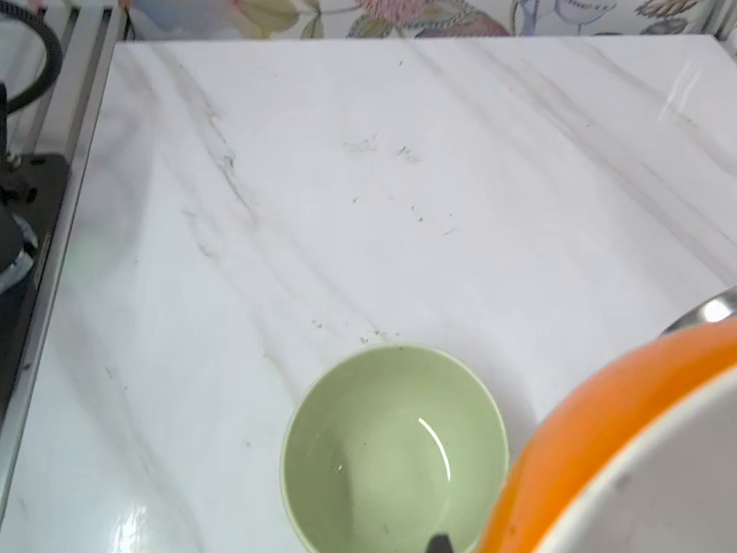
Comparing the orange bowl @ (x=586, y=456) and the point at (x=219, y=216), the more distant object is the point at (x=219, y=216).
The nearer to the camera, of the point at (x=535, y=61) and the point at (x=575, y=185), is the point at (x=575, y=185).
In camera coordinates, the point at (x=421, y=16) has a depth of 25 inches.
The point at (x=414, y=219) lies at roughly 17 inches from the camera.
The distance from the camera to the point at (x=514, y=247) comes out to 16 inches.
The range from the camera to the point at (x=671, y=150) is 19 inches.
